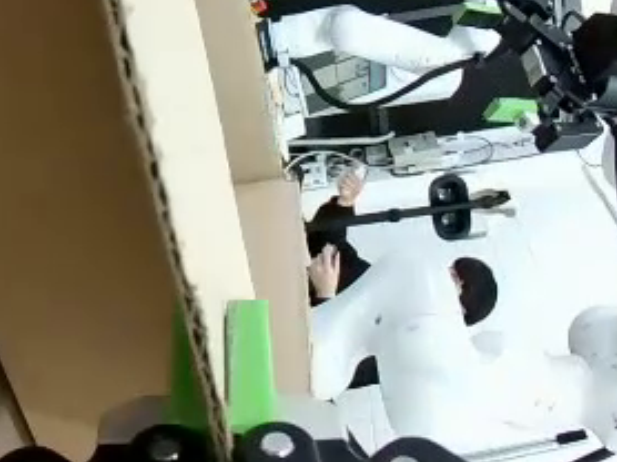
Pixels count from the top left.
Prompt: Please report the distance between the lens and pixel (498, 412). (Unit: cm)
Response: 96.3 centimetres

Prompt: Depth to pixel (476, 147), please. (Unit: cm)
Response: 550.8 centimetres

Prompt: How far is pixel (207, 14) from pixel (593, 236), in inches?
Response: 162.9 inches

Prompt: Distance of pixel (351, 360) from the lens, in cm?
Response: 97.8 centimetres

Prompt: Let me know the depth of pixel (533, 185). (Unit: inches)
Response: 192.3 inches

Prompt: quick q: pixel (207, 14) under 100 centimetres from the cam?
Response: yes

